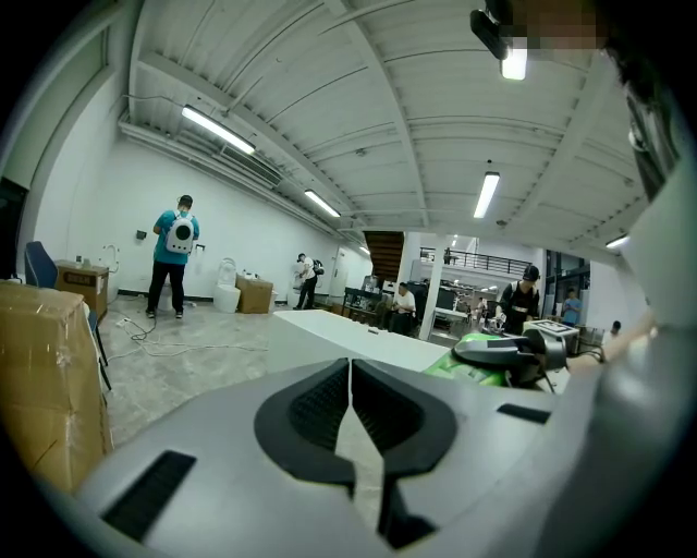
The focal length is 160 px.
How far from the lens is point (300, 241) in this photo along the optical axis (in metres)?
4.82

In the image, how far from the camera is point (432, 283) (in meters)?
3.62

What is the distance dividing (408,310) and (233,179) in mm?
4437

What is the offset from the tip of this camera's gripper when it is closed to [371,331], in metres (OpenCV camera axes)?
(0.237, 0.473, 1.465)

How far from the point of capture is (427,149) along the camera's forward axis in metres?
1.76

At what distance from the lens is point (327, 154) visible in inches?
90.42

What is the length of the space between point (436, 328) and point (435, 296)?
877 mm

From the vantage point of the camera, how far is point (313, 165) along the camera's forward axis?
8.483ft

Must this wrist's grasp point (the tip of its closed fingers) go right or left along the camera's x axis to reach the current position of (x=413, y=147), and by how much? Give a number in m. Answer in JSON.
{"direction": "right", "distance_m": 0.839}

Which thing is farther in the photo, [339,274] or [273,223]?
[339,274]

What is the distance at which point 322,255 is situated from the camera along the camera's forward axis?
574.6 cm

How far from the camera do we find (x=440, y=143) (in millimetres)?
1580

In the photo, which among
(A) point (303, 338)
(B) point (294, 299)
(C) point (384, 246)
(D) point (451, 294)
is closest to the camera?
(A) point (303, 338)

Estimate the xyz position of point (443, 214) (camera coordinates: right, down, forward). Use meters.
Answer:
(2.224, -1.495, 3.327)

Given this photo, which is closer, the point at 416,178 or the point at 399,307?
the point at 416,178

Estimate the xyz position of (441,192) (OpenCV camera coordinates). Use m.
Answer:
(1.748, -1.607, 2.595)

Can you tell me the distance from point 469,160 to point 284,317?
302.9 cm

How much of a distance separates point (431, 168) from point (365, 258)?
14.134 feet

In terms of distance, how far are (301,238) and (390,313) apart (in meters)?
3.35

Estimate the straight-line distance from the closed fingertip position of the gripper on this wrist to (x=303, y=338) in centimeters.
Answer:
115.3

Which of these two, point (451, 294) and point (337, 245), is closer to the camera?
point (451, 294)

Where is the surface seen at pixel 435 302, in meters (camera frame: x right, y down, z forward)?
(2.040, 0.548, 3.532)

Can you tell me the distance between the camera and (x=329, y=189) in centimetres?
307.8

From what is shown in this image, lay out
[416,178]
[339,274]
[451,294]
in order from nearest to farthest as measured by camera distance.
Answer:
[416,178]
[451,294]
[339,274]

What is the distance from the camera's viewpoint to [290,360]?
1.20m

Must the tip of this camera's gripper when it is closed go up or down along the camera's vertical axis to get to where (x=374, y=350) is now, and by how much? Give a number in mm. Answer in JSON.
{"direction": "down", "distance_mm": 617}

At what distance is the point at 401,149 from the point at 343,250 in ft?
14.63
